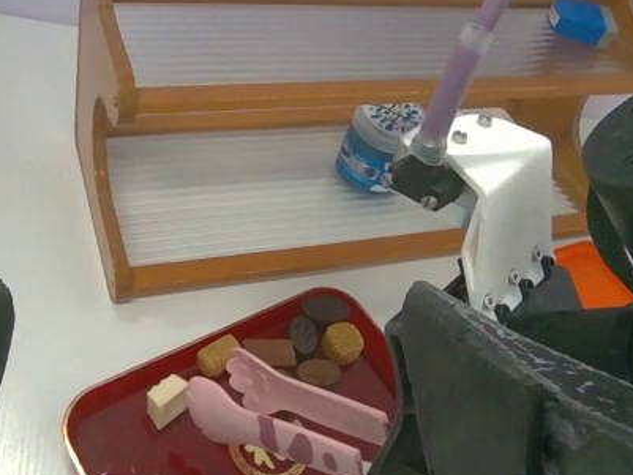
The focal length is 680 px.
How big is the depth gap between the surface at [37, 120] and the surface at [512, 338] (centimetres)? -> 47.6 centimetres
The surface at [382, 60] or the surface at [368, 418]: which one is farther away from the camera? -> The surface at [382, 60]
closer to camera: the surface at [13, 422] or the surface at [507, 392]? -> The surface at [507, 392]
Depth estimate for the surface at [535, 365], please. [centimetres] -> 10.0 centimetres
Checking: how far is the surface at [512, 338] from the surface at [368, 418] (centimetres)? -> 26.5 centimetres
